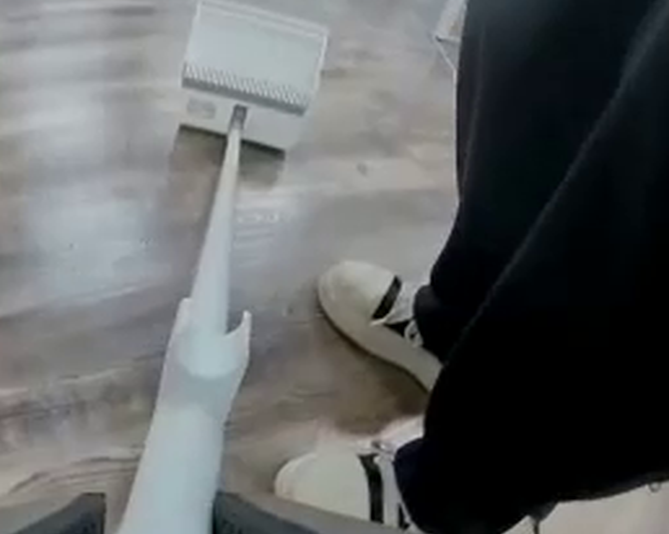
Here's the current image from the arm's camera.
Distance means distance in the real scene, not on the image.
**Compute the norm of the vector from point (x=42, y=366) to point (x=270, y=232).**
My estimate is 0.393 m.

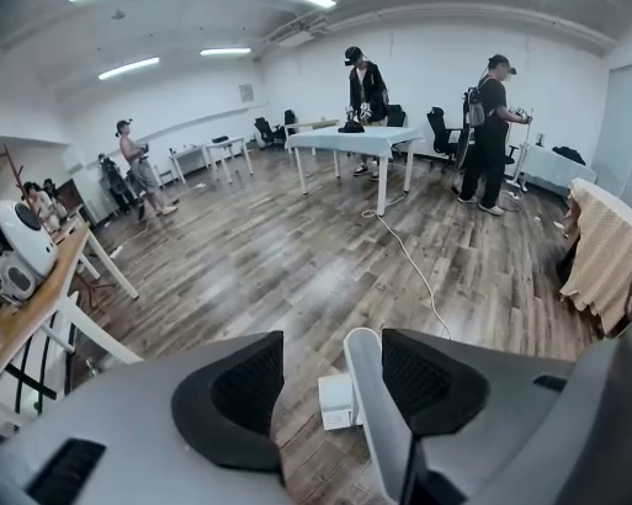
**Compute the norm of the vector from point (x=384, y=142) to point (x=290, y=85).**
My estimate is 5.380 m.

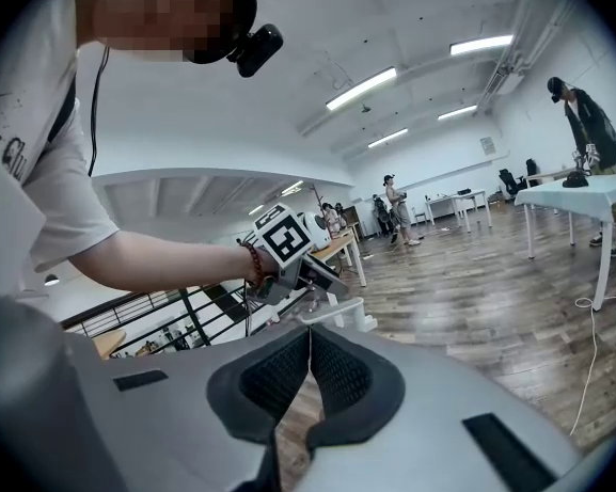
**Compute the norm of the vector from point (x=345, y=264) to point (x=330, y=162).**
My estimate is 3.273 m.

